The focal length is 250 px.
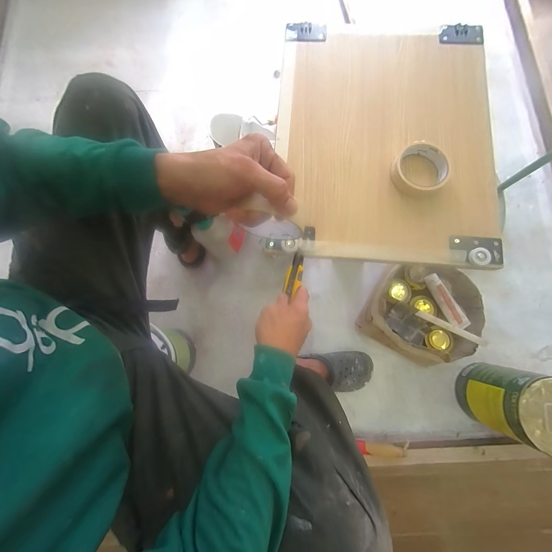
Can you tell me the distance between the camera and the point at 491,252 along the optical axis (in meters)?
0.41

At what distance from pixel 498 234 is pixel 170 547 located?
1.962 feet

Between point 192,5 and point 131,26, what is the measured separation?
0.819ft

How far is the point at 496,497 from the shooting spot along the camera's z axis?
964 millimetres

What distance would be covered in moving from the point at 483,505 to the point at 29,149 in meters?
1.60

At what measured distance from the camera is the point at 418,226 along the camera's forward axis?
43.2 centimetres

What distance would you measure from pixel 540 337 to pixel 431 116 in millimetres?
733

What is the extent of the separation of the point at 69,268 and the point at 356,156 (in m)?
0.52

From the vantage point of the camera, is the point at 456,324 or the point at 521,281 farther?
the point at 521,281

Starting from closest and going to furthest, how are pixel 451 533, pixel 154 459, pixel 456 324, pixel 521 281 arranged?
pixel 154 459, pixel 456 324, pixel 521 281, pixel 451 533

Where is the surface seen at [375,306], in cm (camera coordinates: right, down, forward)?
(27.0, 8.3, 67.8)

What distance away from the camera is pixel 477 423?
2.249 feet

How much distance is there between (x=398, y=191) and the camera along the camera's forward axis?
17.46 inches

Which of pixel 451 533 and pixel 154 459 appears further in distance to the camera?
pixel 451 533

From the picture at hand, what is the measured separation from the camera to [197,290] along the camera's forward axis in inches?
30.68

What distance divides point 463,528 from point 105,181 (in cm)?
150.0

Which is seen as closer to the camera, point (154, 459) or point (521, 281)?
point (154, 459)

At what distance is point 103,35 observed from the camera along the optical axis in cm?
96.1

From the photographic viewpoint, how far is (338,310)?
2.479 ft

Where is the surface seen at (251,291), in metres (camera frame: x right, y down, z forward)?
(-0.077, 0.047, 0.769)

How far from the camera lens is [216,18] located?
98.8cm

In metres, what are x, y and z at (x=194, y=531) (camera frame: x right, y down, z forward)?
(-0.078, 0.245, 0.238)

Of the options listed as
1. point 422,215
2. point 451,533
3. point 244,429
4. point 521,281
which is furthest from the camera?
point 451,533
